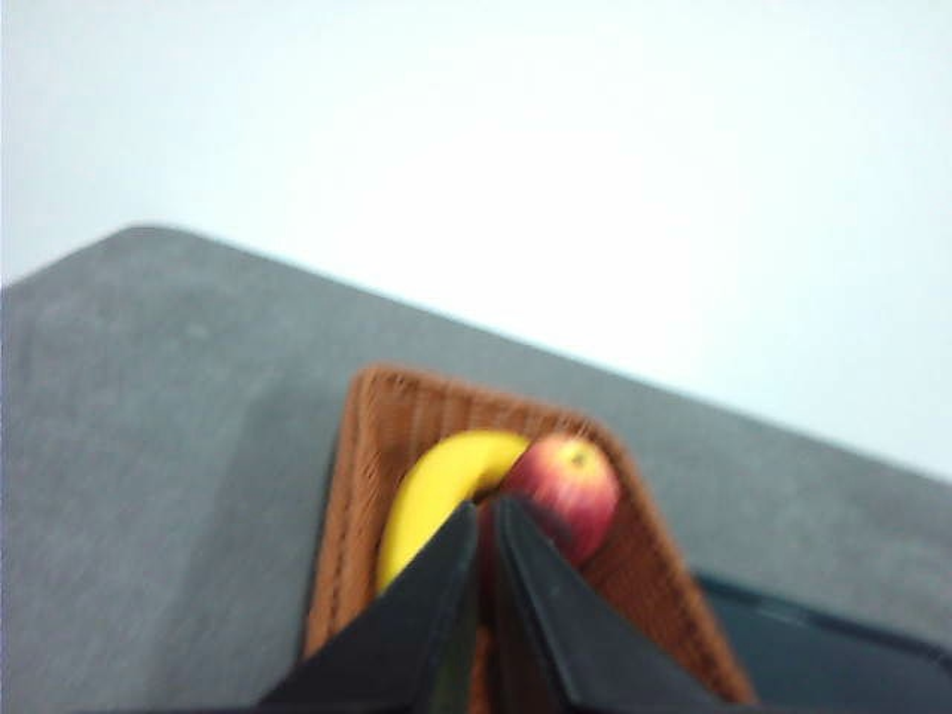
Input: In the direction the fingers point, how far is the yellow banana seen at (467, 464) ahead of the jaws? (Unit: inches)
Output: Roughly 10.8 inches.
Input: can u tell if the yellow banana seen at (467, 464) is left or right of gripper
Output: The answer is left.
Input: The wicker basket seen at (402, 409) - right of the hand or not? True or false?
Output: false
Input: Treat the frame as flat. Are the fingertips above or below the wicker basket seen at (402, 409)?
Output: In the frame, the fingertips are below the wicker basket seen at (402, 409).
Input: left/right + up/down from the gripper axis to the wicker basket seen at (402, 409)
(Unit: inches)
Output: To line the gripper up with the wicker basket seen at (402, 409) in its own frame, it should move 2.5 inches to the left and 5.3 inches down.
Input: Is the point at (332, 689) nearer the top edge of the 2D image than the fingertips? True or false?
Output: False.
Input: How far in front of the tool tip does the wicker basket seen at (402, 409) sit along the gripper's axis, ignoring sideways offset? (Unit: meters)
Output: Still 0.337 meters.
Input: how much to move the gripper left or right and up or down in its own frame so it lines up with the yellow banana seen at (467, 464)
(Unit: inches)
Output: Go 0.5 inches to the left and 5.6 inches down.
